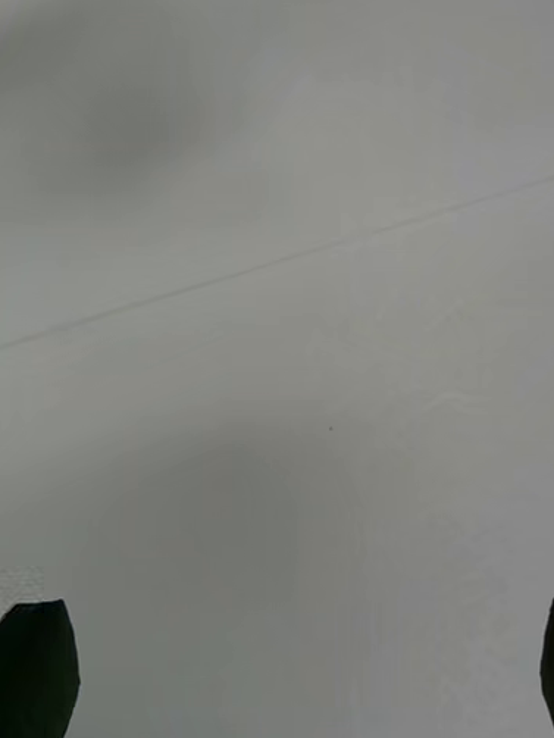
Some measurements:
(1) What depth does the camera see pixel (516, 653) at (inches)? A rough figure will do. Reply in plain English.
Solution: Pixel (516, 653) is at a depth of 11 in.
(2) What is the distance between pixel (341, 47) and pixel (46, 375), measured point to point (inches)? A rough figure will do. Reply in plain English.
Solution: Measured in 3D, the distance from pixel (341, 47) to pixel (46, 375) is 13 in.
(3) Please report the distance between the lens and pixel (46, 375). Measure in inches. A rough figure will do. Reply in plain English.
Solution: In camera coordinates, pixel (46, 375) has a depth of 15 in.
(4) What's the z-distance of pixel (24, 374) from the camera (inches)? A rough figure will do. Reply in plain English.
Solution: Pixel (24, 374) is at a depth of 15 in.
